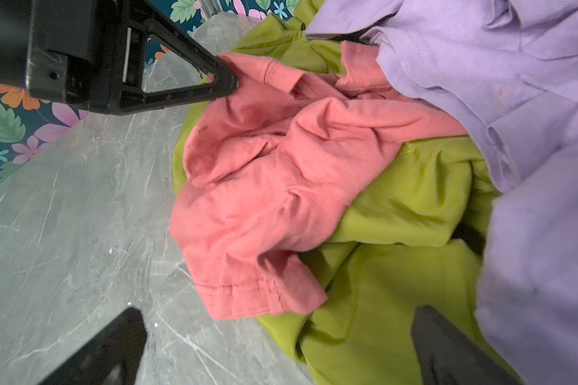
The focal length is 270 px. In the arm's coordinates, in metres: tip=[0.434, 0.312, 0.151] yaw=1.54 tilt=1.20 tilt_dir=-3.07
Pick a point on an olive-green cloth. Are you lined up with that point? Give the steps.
Olive-green cloth: pixel (393, 262)
Going straight down, the gripper lands at: (314, 360)
Gap right in the image ≈ 0.056 m
Gap up in the image ≈ 0.044 m
Image right, in the arm's axes = (cos(yaw), sin(yaw)) = (cos(1.54), sin(1.54)) = (0.031, 1.000)
Image up, in the arm's axes = (-sin(yaw), cos(yaw)) = (-1.000, 0.031)
Move = gap right × image right + gap up × image up = 0.056 × (0.031, 1.000) + 0.044 × (-1.000, 0.031) = (-0.042, 0.057) m
Target = tip + move = (0.434, 0.312) + (-0.042, 0.057) = (0.392, 0.369) m
Distance to move = √((-0.042)² + 0.057²) = 0.071 m
Lined up (within 0.02 m)? 0.071 ≥ 0.02, so no
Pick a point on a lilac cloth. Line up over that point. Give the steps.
Lilac cloth: pixel (515, 37)
Going straight down, the gripper lands at: (314, 360)
Gap right in the image ≈ 0.157 m
Gap up in the image ≈ 0.150 m
Image right, in the arm's axes = (cos(yaw), sin(yaw)) = (cos(1.54), sin(1.54)) = (0.031, 1.000)
Image up, in the arm's axes = (-sin(yaw), cos(yaw)) = (-1.000, 0.031)
Move = gap right × image right + gap up × image up = 0.157 × (0.031, 1.000) + 0.150 × (-1.000, 0.031) = (-0.145, 0.162) m
Target = tip + move = (0.434, 0.312) + (-0.145, 0.162) = (0.289, 0.474) m
Distance to move = √((-0.145)² + 0.162²) = 0.217 m
Lined up to begin with (within 0.02 m)? 0.217 ≥ 0.02, so no
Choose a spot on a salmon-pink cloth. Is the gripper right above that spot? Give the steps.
Salmon-pink cloth: pixel (290, 144)
Going straight down, the gripper lands at: (314, 360)
Gap right in the image ≈ 0.002 m
Gap up in the image ≈ 0.118 m
Image right, in the arm's axes = (cos(yaw), sin(yaw)) = (cos(1.54), sin(1.54)) = (0.031, 1.000)
Image up, in the arm's axes = (-sin(yaw), cos(yaw)) = (-1.000, 0.031)
Move = gap right × image right + gap up × image up = 0.002 × (0.031, 1.000) + 0.118 × (-1.000, 0.031) = (-0.118, 0.006) m
Target = tip + move = (0.434, 0.312) + (-0.118, 0.006) = (0.316, 0.318) m
Distance to move = √((-0.118)² + 0.006²) = 0.118 m
Lined up (within 0.02 m)? 0.118 ≥ 0.02, so no
